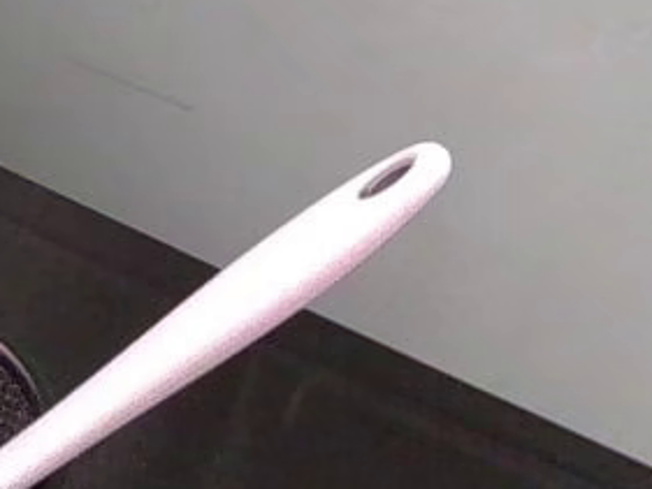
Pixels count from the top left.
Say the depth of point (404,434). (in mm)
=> ~392 millimeters
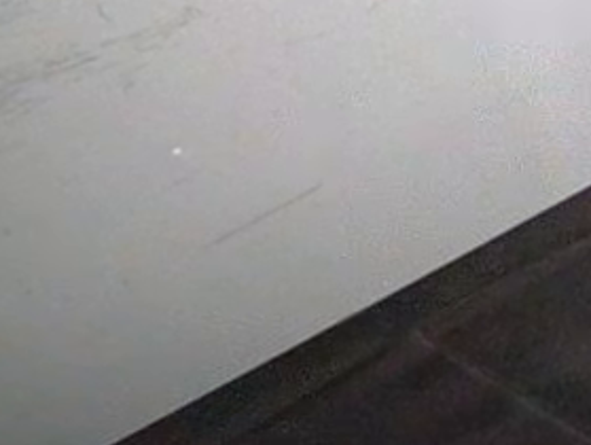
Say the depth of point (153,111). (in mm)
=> ~685 millimeters
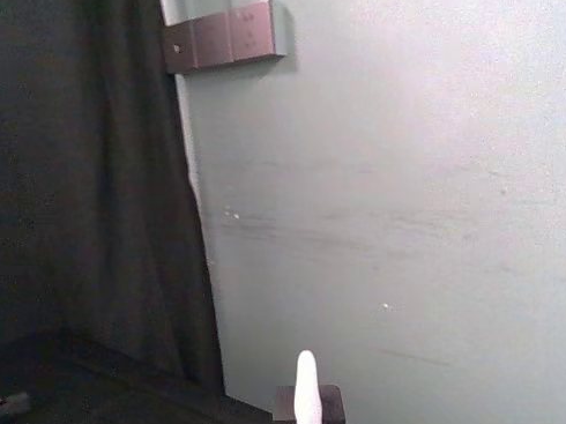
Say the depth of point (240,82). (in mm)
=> ~829 millimeters
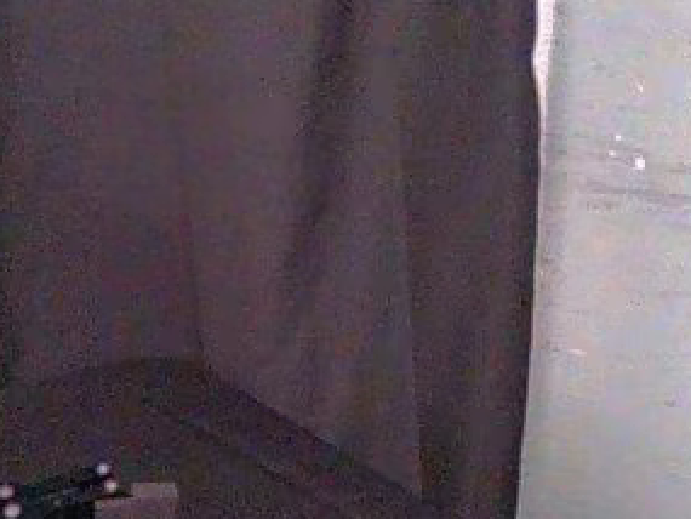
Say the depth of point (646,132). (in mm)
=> ~777 millimeters
